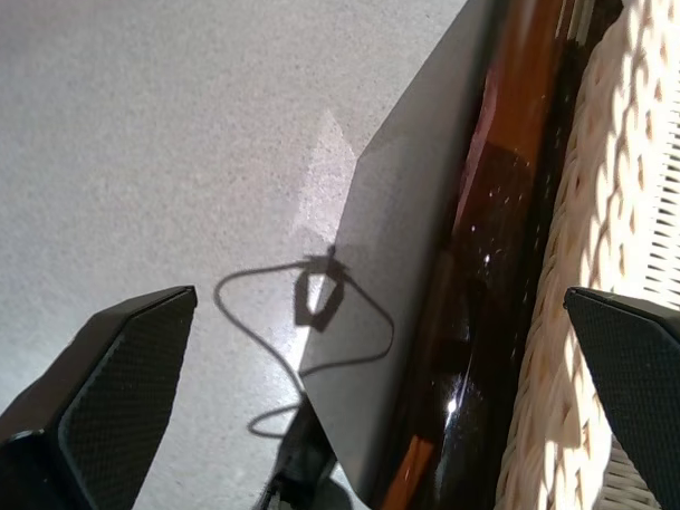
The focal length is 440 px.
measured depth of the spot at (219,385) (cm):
53.0
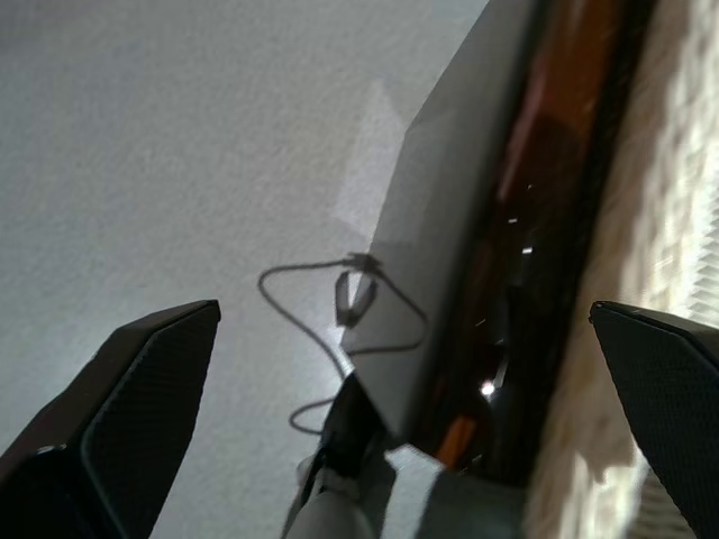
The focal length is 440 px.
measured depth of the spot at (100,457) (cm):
6.3
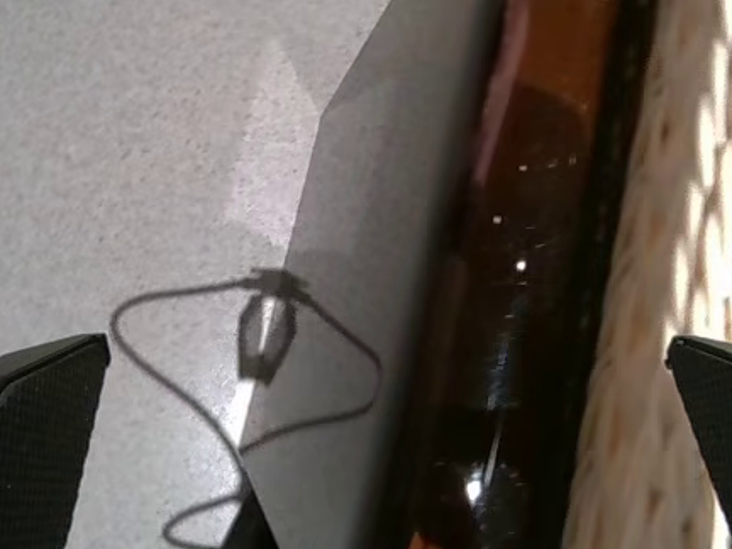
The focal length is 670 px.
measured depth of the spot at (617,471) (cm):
14.0
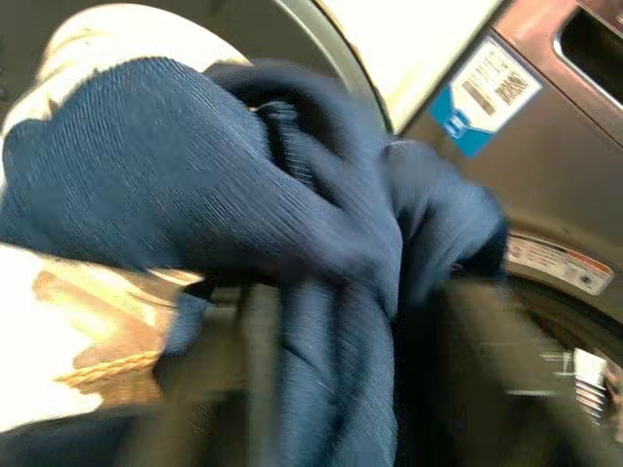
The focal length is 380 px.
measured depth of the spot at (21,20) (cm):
30.9
